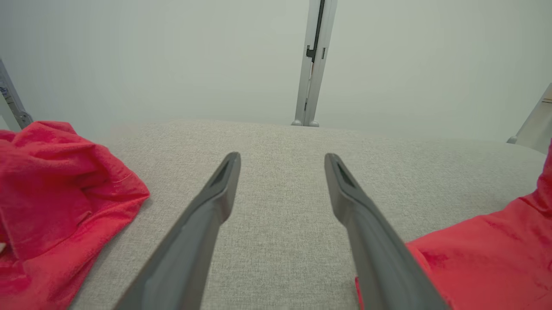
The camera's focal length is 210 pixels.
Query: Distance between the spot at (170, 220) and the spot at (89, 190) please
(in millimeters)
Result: Measured in 3D, the distance from the spot at (170, 220) to the spot at (89, 190) is 93 millimetres.
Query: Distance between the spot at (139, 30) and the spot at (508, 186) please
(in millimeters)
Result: Measured in 3D, the distance from the spot at (139, 30) to the spot at (508, 186) is 960 millimetres.
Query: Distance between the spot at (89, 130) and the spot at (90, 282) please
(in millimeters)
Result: Measured in 3D, the distance from the spot at (89, 130) to the spot at (90, 282) is 855 millimetres.
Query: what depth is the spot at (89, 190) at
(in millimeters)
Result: The camera is separated from the spot at (89, 190) by 222 millimetres.
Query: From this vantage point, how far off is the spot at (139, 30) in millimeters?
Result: From where the picture was taken, the spot at (139, 30) is about 630 millimetres away.
